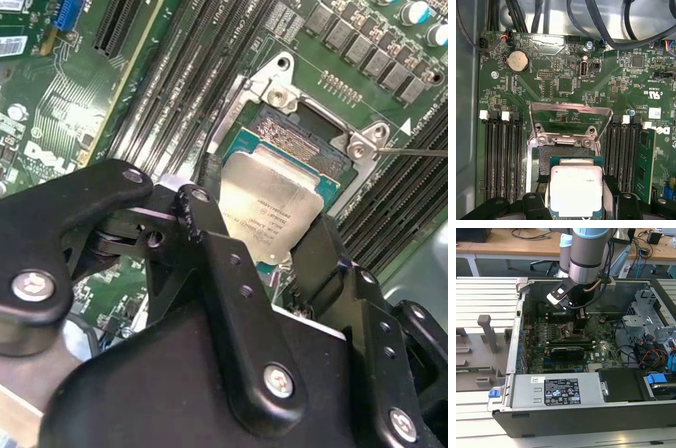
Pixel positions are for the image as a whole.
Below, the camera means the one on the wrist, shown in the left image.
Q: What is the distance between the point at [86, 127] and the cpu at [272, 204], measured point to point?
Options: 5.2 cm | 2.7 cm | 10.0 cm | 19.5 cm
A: 10.0 cm
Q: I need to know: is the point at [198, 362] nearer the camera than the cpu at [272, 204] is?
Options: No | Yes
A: Yes
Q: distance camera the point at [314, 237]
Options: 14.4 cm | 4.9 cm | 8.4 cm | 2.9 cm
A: 14.4 cm
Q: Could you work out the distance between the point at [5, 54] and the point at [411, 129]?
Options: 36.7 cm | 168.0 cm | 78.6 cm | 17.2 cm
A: 17.2 cm
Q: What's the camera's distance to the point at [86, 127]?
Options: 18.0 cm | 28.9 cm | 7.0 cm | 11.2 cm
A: 18.0 cm
